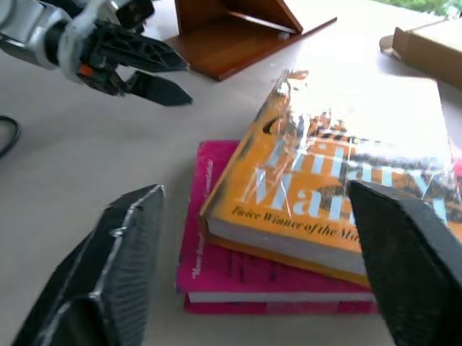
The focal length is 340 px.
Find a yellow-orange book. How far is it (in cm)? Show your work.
Position in the image: (278, 205)
Endpoints: (224, 171), (455, 184)
Size in the image = √((455 - 224)² + (184 - 171)²) = 231 px
Physical size ≈ 14.3 cm
Depth = focal length × physical size / size in the image = 340 × 14.3 / 231 = 21.0 cm
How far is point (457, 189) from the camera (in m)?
0.198
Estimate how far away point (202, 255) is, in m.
0.208
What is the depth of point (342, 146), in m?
0.236
